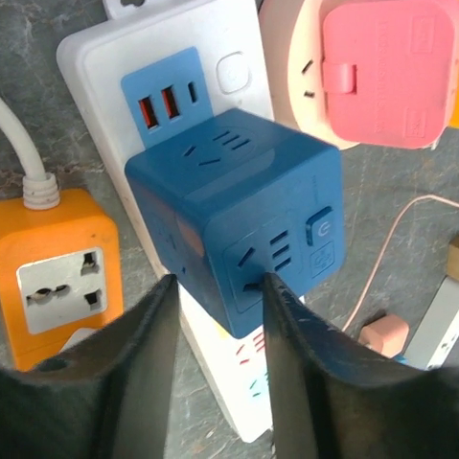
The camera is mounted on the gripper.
Which of the gripper's sides, right or left, faces away from the white adapter at pixel (x=458, y=296) from the wrist camera's view? Return JSON.
Answer:
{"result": "left"}
Suppose the plug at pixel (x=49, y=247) and the white adapter at pixel (x=458, y=296) were aligned directly in front of the lens, one behind the other. Which would hide the other, the white adapter at pixel (x=458, y=296) or the plug? Return JSON.
Answer:
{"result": "the plug"}
If you nudge a selection box from the pink adapter at pixel (x=394, y=37) to the plug on this image using arrow keys, do you press right or left? Return JSON.
Answer:
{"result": "left"}
If the white adapter at pixel (x=458, y=296) tows the plug behind it, which way is the pair heading in the image, left or right? Return JSON.
Answer:
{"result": "right"}
Assuming the plug and the white adapter at pixel (x=458, y=296) were identical in real size, which would cover more pixels, the white adapter at pixel (x=458, y=296) or the plug? Return JSON.
Answer:
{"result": "the plug"}
